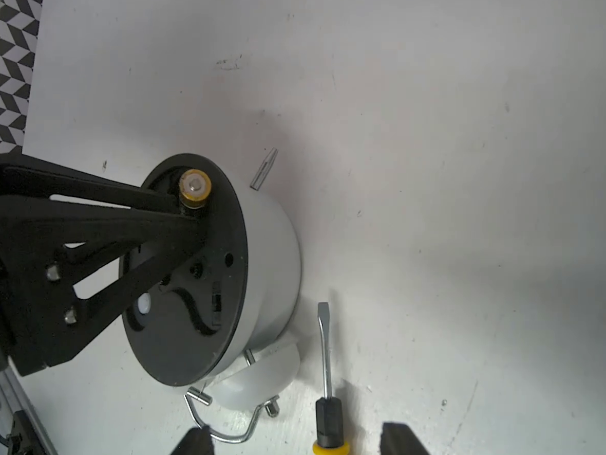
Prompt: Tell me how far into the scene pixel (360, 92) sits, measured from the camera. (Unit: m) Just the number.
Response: 0.18

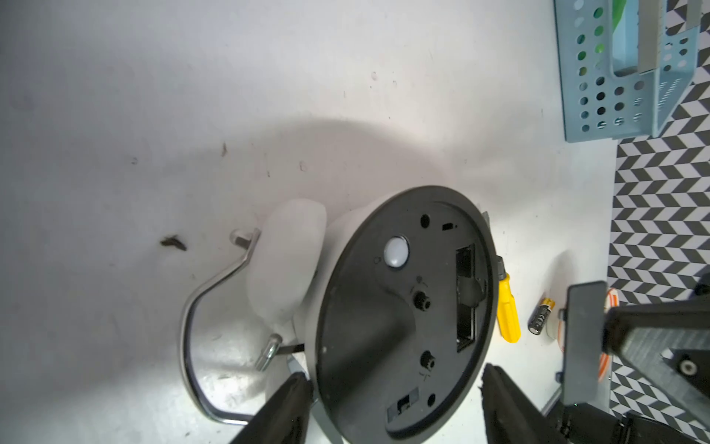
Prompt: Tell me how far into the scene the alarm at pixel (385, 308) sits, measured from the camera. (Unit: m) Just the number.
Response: 0.11

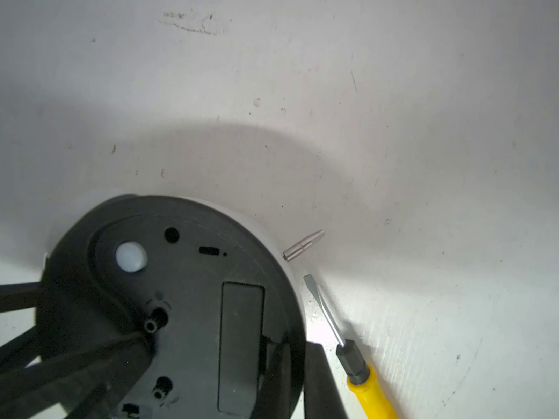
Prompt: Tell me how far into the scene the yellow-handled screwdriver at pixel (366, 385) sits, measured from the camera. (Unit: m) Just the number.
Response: 0.13

